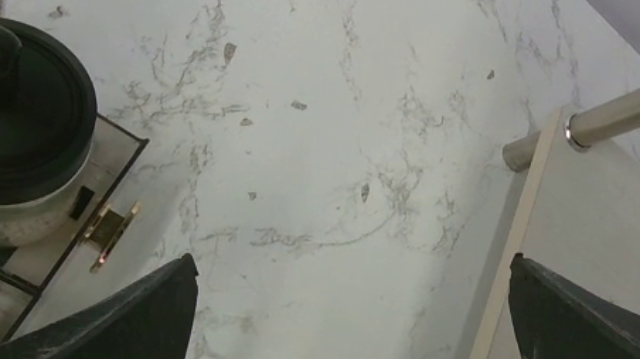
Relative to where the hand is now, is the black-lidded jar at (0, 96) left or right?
left
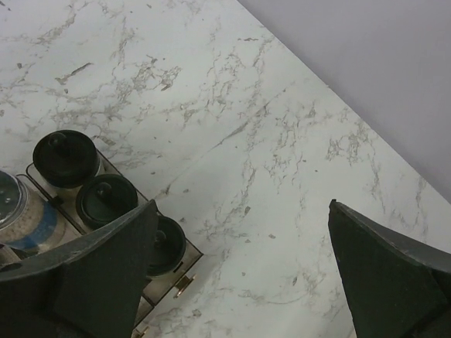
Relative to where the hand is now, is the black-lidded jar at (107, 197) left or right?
left
